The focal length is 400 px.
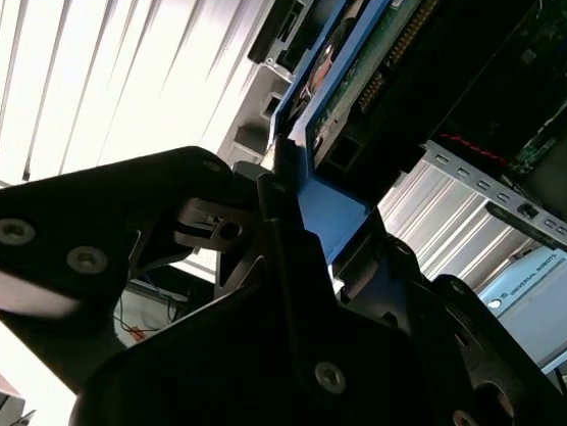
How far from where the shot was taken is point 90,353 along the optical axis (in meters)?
0.068

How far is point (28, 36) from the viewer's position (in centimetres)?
43.1

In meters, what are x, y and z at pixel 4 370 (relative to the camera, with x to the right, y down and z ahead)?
(-0.050, 0.028, 0.072)

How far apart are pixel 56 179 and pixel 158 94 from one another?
0.411 m

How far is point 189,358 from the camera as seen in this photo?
0.064m

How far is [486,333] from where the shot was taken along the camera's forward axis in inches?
4.16

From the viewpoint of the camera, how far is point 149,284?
1.433 metres

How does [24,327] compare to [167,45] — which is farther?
[167,45]

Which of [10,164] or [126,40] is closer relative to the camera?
[126,40]

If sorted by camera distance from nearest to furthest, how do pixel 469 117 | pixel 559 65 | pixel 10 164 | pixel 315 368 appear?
pixel 315 368 < pixel 559 65 < pixel 469 117 < pixel 10 164

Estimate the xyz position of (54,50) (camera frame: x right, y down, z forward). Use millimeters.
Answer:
(-249, -176, 438)

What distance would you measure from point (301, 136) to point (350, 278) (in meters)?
0.059

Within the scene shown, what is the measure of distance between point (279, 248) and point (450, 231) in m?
0.518

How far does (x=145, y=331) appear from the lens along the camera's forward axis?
1672mm

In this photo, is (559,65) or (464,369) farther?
(559,65)

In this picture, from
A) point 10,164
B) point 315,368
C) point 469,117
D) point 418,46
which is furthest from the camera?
point 10,164

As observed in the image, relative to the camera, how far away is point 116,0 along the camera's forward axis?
0.411m

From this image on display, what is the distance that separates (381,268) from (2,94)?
518 mm

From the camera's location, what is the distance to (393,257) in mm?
119

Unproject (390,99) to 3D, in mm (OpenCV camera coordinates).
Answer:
(31, -33, 115)

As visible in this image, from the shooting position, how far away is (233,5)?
0.410 meters

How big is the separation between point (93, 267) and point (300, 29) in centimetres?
24.4

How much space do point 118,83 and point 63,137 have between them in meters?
0.105
